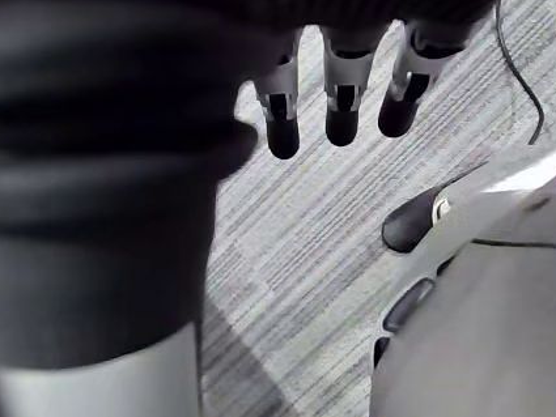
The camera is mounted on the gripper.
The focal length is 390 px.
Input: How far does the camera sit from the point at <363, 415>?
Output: Approx. 59.4 cm.
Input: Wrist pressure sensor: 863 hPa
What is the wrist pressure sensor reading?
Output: 863 hPa
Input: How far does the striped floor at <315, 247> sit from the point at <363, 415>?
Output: Approx. 26.5 cm.
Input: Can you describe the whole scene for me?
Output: The camera looks down at a pale grey floor covered in streaky diagonal lines. Robot fingers with dark tips reach in from the top, and a large, blurry dark shape fills the left side. On the right are a smooth light-grey object and a thin dark cable.
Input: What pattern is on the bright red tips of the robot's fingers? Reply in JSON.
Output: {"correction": "The fingertips are not bright red; they are black.", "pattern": "none visible"}
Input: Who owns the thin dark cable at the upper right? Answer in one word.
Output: Unknown
